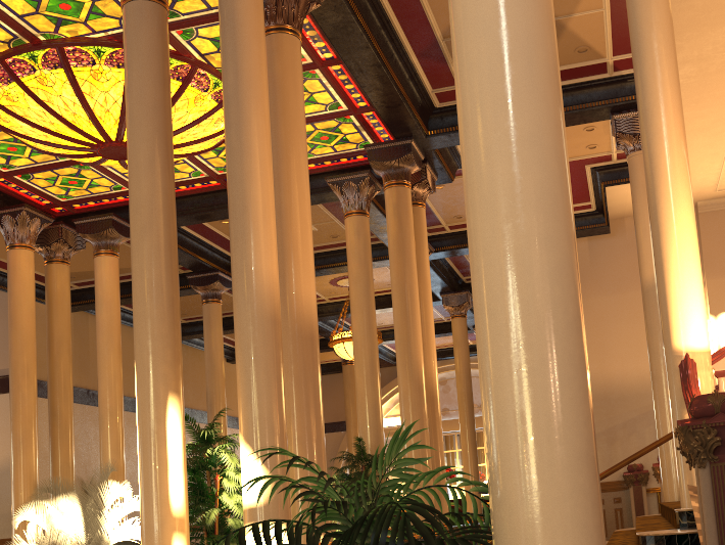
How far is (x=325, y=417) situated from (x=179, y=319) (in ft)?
74.8

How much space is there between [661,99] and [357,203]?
6.34 m

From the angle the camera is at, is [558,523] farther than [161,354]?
No

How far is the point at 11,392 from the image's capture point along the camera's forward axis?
12.9 meters

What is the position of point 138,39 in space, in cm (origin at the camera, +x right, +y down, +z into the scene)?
(-176, -180, 760)

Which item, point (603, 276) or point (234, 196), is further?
point (603, 276)

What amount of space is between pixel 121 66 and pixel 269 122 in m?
3.34

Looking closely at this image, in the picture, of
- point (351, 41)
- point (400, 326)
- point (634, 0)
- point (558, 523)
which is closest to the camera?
point (558, 523)

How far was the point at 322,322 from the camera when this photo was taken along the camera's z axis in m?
22.3

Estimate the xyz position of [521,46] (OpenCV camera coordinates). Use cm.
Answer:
(50, -71, 289)

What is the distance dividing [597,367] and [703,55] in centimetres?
691

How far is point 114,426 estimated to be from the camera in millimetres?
13282

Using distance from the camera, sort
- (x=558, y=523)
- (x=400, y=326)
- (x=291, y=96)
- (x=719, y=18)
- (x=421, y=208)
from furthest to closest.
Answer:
(x=421, y=208)
(x=400, y=326)
(x=719, y=18)
(x=291, y=96)
(x=558, y=523)

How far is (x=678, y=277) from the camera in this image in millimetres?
6662

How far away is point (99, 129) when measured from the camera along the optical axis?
10.6 meters

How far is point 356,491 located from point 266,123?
15.7ft

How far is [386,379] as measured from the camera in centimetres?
2917

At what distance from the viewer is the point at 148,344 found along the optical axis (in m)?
6.94

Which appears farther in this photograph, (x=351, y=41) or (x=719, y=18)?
(x=719, y=18)

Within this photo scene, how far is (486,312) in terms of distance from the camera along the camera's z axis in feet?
9.00

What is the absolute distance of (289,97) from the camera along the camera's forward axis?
8.08 metres

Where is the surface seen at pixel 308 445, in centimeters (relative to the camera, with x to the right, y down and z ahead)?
(-42, 141, 726)

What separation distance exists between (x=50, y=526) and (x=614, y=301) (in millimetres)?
10335
